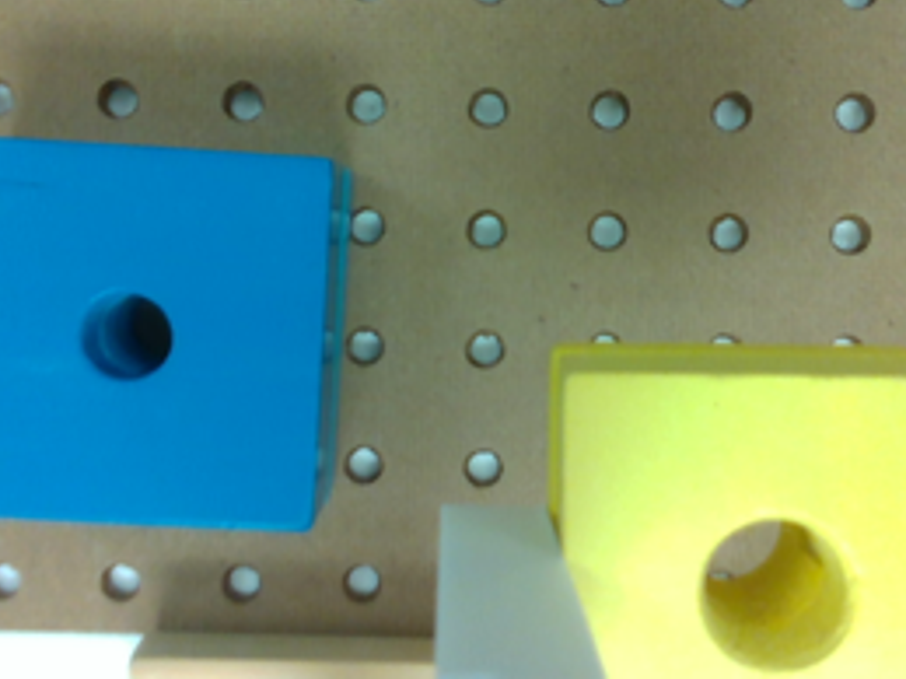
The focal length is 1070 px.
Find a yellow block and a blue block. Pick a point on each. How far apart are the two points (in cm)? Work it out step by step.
Yellow block: pixel (865, 446), depth ≈ 12.0 cm
Blue block: pixel (138, 302), depth ≈ 20.8 cm
Offset in the image plane ≈ 11.0 cm
Depth offset = 20.8 - 12.0 = 8.8 cm
Straight-line distance = sqrt(offset in the image plane^2 + depth offset^2) = sqrt(11.0^2 + 8.8^2) = 14.1 cm
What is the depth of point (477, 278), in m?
0.220
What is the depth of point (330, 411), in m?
0.208
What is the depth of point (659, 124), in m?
0.220
